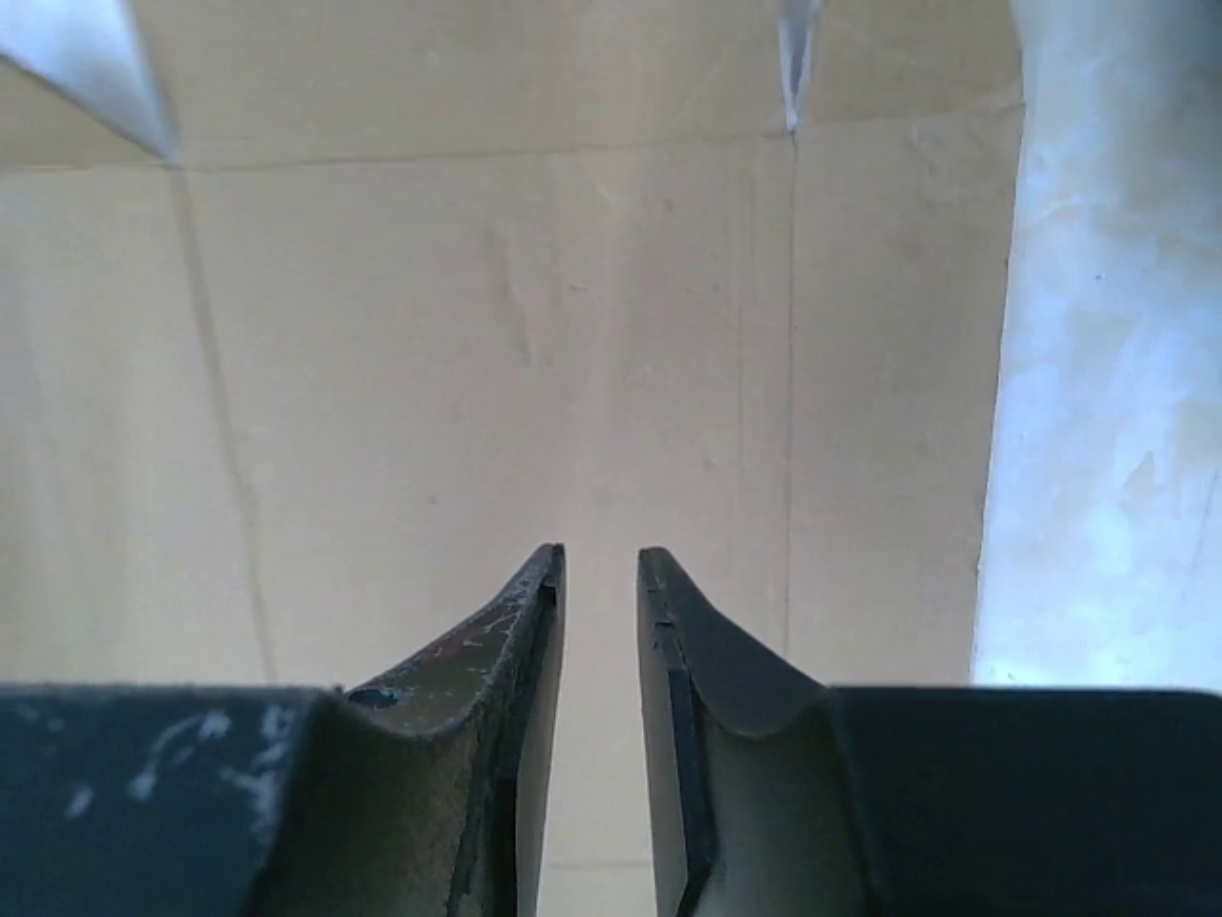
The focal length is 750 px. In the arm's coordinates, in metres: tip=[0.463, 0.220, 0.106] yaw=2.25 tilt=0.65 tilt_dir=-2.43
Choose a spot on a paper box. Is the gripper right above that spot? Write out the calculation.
Paper box: pixel (480, 344)
Where the gripper would land: (602, 465)
Offset right in the picture ≈ -0.038 m
Offset up in the picture ≈ 0.037 m
Picture right, in the arm's axes = (cos(yaw), sin(yaw)) = (cos(2.25), sin(2.25)) = (-0.628, 0.778)
Picture up, in the arm's axes = (-sin(yaw), cos(yaw)) = (-0.778, -0.628)
Move = offset right × picture right + offset up × picture up = -0.038 × (-0.628, 0.778) + 0.037 × (-0.778, -0.628) = (-0.005, -0.053) m
New position = tip + move = (0.463, 0.220) + (-0.005, -0.053) = (0.458, 0.167) m
Distance to move = √((-0.005)² + (-0.053)²) = 0.053 m
Lined up (within 0.02 m)? 0.053 ≥ 0.02, so no
